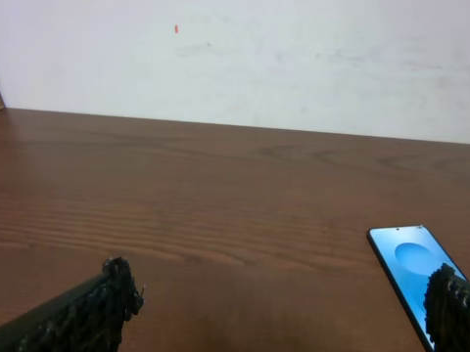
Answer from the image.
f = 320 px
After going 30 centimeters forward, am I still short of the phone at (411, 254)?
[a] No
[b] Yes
a
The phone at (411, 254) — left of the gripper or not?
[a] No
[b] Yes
a
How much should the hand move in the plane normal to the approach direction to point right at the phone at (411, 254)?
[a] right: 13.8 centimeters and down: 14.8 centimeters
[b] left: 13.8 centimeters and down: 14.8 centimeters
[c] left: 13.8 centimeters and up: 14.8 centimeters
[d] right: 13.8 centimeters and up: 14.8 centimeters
a
